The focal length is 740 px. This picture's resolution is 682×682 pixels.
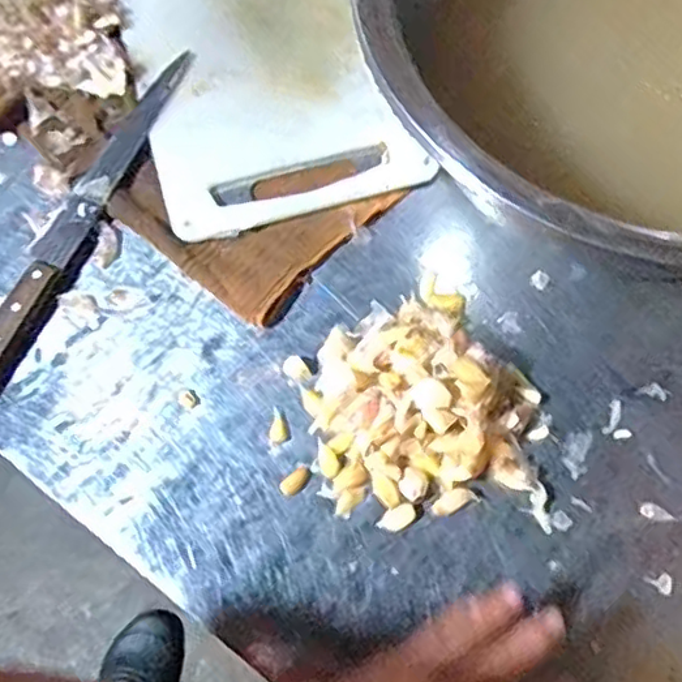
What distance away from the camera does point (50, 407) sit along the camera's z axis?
597mm

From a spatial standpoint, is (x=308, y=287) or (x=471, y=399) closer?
(x=471, y=399)

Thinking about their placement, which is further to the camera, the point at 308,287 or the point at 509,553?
the point at 308,287

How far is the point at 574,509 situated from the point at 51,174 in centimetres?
52.1

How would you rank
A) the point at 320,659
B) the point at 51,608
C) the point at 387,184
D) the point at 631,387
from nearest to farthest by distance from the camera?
the point at 320,659, the point at 631,387, the point at 387,184, the point at 51,608

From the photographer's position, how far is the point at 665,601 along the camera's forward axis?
0.52 meters

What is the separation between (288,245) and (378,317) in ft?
0.33

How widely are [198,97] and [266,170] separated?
3.84 inches

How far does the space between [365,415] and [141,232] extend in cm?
25.7

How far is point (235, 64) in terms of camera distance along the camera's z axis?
2.277ft

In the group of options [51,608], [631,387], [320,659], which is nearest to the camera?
[320,659]

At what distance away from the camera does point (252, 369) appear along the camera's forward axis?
0.60 m

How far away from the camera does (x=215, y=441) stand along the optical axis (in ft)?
1.92

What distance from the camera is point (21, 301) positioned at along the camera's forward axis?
61.2 cm

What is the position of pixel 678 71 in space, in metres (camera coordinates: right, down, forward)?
(0.312, -0.249, 0.668)

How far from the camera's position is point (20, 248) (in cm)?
64.6

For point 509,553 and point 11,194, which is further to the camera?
point 11,194

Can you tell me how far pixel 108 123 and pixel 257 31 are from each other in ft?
0.54

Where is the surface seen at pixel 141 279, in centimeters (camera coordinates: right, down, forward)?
(-16.7, -5.1, 63.4)

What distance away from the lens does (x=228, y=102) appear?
679 mm

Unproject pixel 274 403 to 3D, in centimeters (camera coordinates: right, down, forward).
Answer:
(-5.2, 5.0, 59.1)

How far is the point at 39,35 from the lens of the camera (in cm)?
68.7

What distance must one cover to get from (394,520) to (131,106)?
1.448 feet
